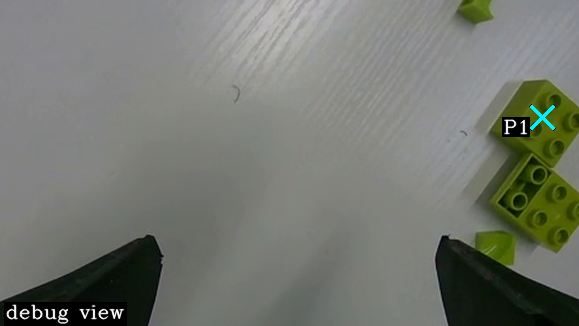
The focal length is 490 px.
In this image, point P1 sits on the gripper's right.
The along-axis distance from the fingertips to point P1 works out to 0.10 m.
